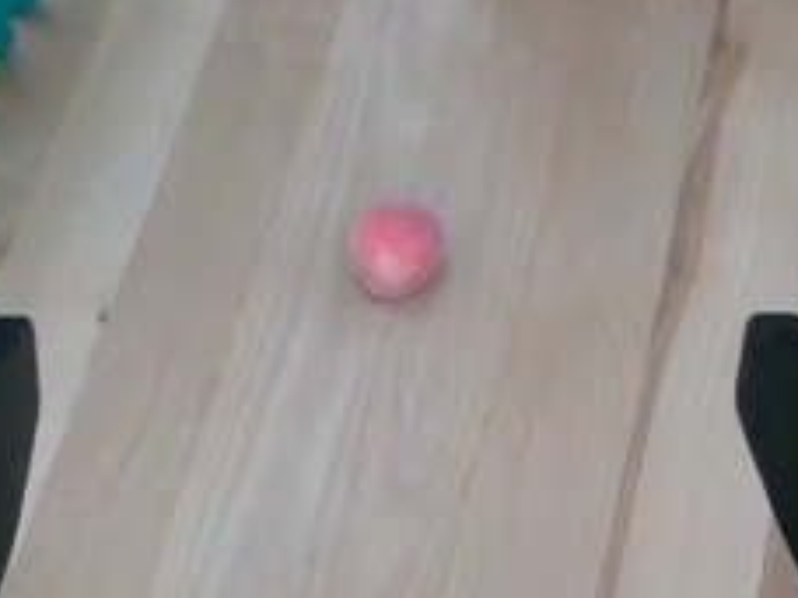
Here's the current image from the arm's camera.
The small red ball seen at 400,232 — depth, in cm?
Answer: 38.8
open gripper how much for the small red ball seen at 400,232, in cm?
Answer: 3.1
